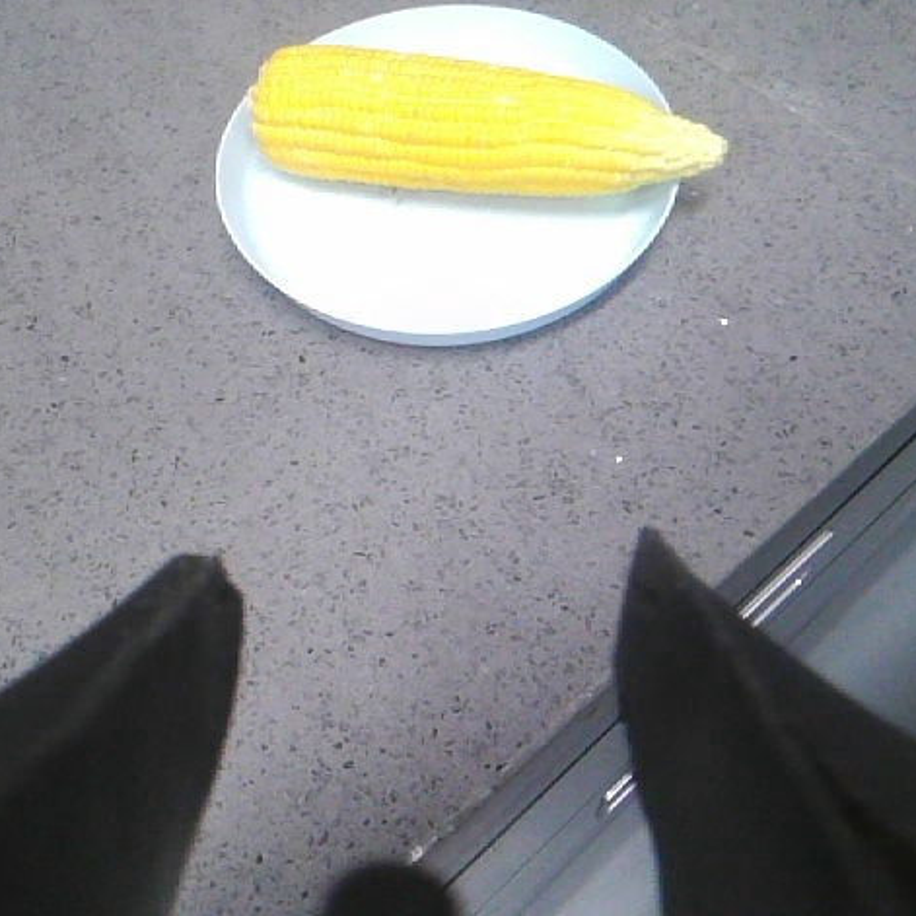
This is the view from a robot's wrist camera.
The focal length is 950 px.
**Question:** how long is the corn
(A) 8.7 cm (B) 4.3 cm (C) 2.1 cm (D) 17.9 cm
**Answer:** D

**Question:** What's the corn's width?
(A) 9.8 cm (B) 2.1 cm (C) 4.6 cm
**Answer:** C

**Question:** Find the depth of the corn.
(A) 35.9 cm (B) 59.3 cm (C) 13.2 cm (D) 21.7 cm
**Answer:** A

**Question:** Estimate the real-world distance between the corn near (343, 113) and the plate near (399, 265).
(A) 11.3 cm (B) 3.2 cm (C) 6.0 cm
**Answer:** C

